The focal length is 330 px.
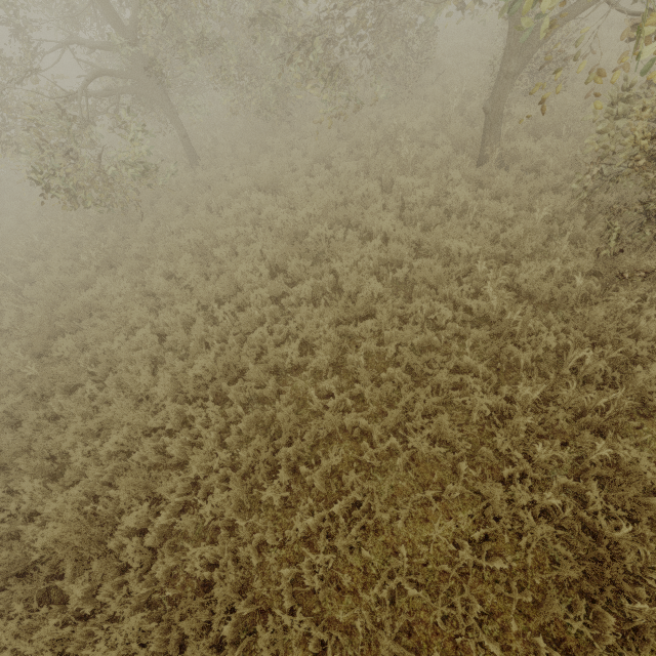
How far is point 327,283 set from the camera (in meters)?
7.20

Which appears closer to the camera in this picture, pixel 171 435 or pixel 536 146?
pixel 171 435

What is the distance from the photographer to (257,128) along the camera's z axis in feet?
41.0

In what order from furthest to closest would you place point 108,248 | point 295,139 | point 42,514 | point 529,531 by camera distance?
point 295,139, point 108,248, point 42,514, point 529,531

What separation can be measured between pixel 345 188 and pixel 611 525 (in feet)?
28.1

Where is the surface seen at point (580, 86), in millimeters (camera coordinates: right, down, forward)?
(7155, -6836, 9289)

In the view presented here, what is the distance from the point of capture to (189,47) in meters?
8.70

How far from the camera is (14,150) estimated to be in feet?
34.9

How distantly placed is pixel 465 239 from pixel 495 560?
5.64 meters

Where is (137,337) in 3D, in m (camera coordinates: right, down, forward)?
(-4.31, 0.22, 7.43)

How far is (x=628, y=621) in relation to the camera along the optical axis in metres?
3.57

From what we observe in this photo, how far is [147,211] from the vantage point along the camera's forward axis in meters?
11.4

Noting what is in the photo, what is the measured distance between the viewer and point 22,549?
5434 mm

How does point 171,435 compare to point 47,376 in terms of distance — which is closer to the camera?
point 171,435

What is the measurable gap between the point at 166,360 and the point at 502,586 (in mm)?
6886

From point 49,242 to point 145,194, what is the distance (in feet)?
12.3

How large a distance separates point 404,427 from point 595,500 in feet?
8.08

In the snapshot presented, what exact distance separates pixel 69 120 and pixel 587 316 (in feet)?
36.6

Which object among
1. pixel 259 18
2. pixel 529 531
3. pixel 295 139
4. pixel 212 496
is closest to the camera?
pixel 529 531

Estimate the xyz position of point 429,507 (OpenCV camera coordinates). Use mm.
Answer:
(1441, 2541, 4633)

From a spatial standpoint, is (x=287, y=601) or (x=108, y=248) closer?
(x=287, y=601)

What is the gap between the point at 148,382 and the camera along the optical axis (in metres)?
6.73

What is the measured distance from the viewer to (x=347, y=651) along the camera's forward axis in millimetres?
3996
